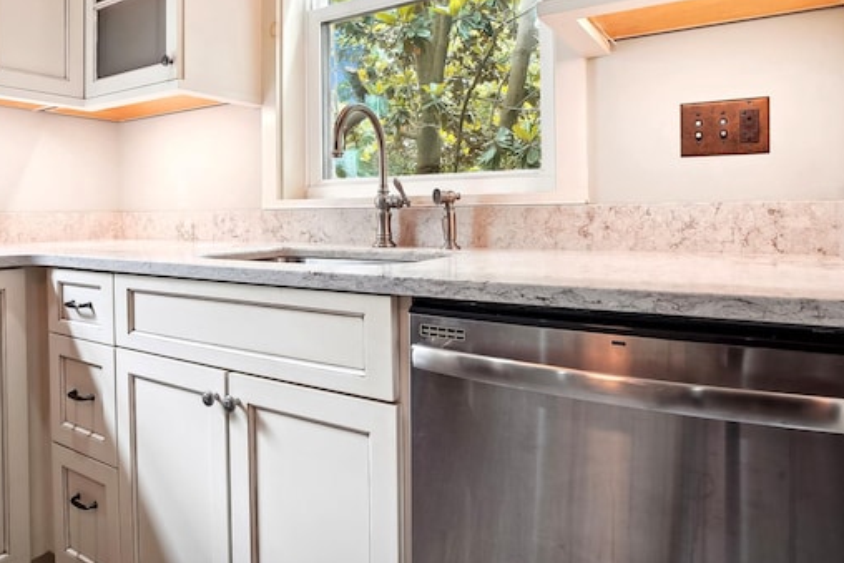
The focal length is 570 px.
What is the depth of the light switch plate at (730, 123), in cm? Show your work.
Edges: (680, 129), (770, 125)
True size: about 19.1 cm
Apparent size = sqrt((770 - 680)^2 + (129 - 125)^2) = 90 px
Depth = focal length * true size / apparent size = 570 * 19.1 / 90 = 121.0 cm
